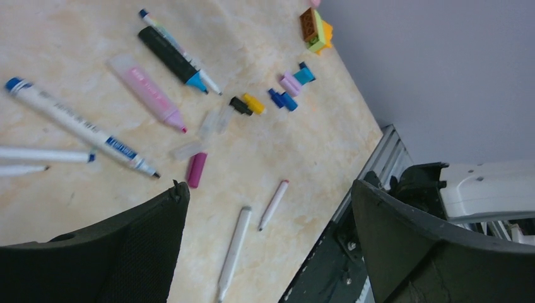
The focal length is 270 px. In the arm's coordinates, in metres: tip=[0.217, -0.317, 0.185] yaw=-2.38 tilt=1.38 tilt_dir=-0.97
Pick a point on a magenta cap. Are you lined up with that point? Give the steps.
Magenta cap: at (197, 161)
Spot straight below the gripper: (161, 229)
Error right in the image ≈ 0.024 m
Error up in the image ≈ 0.076 m
Image right, in the arm's axes = (cos(yaw), sin(yaw)) = (cos(-2.38), sin(-2.38)) = (-0.724, -0.690)
Image up, in the arm's axes = (-sin(yaw), cos(yaw)) = (0.690, -0.724)
Move = error right × image right + error up × image up = 0.024 × (-0.724, -0.690) + 0.076 × (0.690, -0.724) = (0.035, -0.072) m
Goal = tip + move = (0.217, -0.317) + (0.035, -0.072) = (0.252, -0.389) m
Distance to move = √(0.035² + (-0.072)²) = 0.080 m
Lined up (within 0.02 m)? 0.080 ≥ 0.02, so no
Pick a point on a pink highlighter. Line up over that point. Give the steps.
Pink highlighter: at (129, 71)
Spot straight below the gripper: (161, 229)
Error right in the image ≈ -0.067 m
Error up in the image ≈ 0.150 m
Image right, in the arm's axes = (cos(yaw), sin(yaw)) = (cos(-2.38), sin(-2.38)) = (-0.724, -0.690)
Image up, in the arm's axes = (-sin(yaw), cos(yaw)) = (0.690, -0.724)
Move = error right × image right + error up × image up = -0.067 × (-0.724, -0.690) + 0.150 × (0.690, -0.724) = (0.152, -0.062) m
Goal = tip + move = (0.217, -0.317) + (0.152, -0.062) = (0.369, -0.379) m
Distance to move = √(0.152² + (-0.062)²) = 0.164 m
Lined up before moving (within 0.02 m)? 0.164 ≥ 0.02, so no
